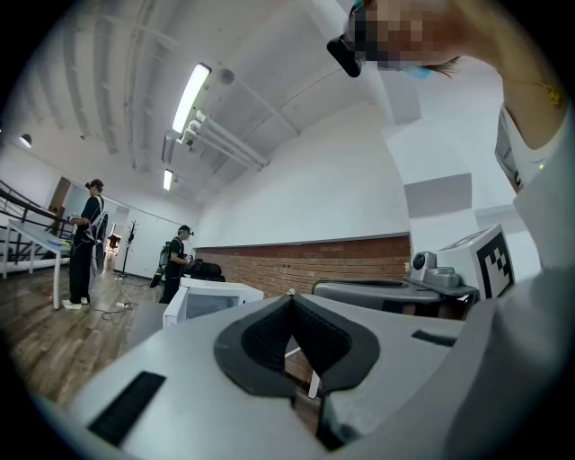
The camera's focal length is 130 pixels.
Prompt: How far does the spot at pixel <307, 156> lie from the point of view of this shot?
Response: Looks like 154.0 cm.

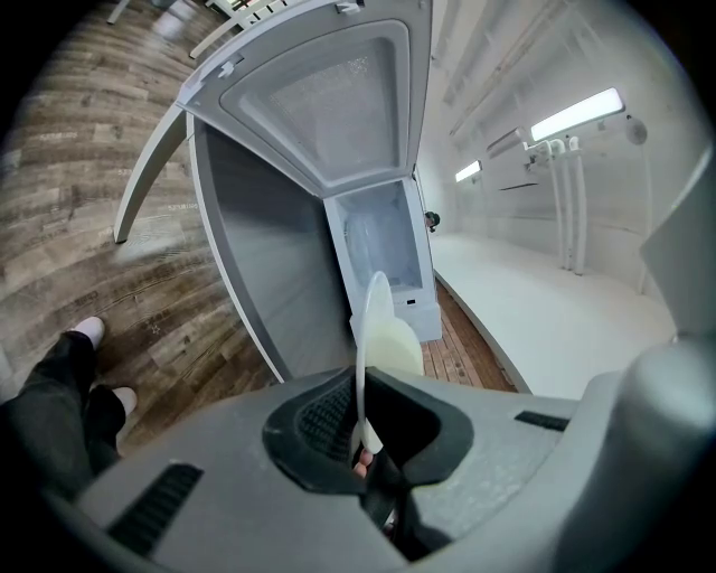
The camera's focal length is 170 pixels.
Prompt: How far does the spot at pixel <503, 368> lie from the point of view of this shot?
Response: Looks like 70.6 cm.

